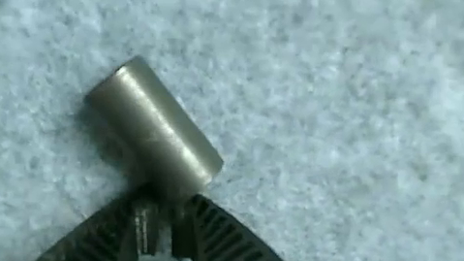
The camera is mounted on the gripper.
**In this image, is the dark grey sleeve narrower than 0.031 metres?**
yes

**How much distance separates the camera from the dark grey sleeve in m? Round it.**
0.10

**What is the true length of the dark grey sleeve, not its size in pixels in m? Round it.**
0.03

